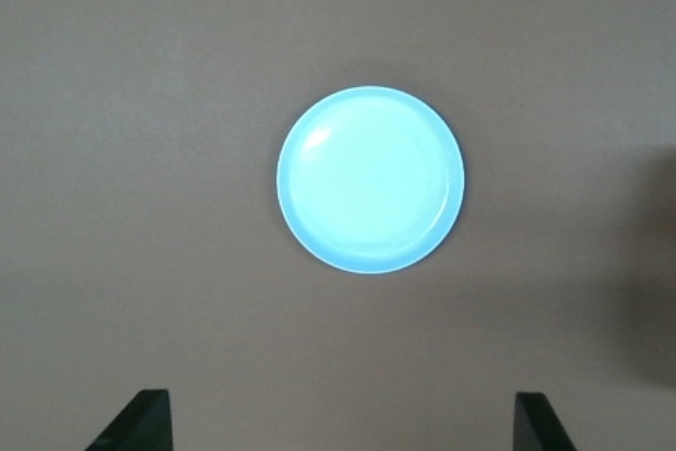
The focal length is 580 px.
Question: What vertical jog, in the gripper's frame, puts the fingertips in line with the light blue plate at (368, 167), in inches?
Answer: 2.4 up

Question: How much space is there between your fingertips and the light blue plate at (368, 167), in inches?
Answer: 17.2

